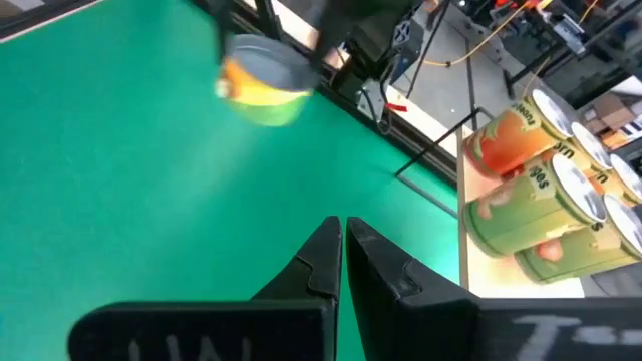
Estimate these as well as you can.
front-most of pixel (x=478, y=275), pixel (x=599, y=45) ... pixel (x=478, y=275)
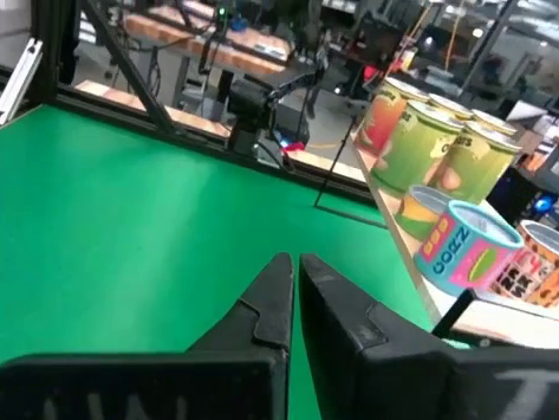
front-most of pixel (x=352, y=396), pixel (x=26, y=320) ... pixel (x=352, y=396)
